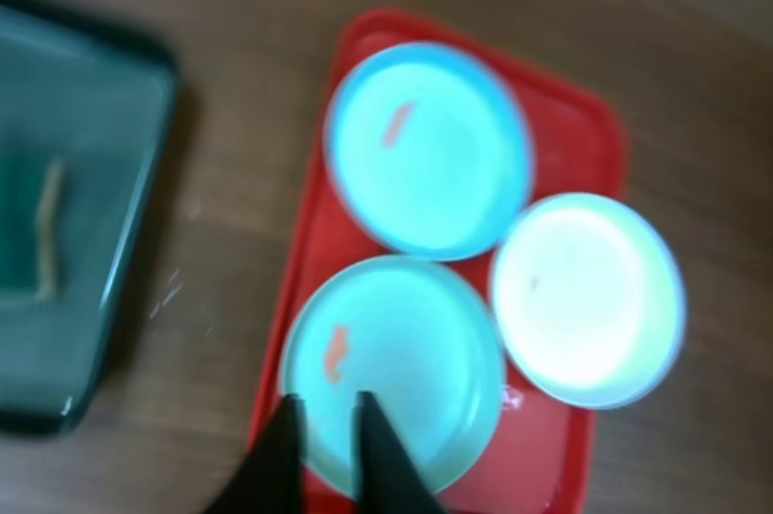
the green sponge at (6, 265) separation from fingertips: 27.4 centimeters
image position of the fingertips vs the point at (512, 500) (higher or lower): higher
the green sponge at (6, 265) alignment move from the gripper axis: left: 19.5 centimeters, down: 6.3 centimeters
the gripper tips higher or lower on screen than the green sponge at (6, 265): lower
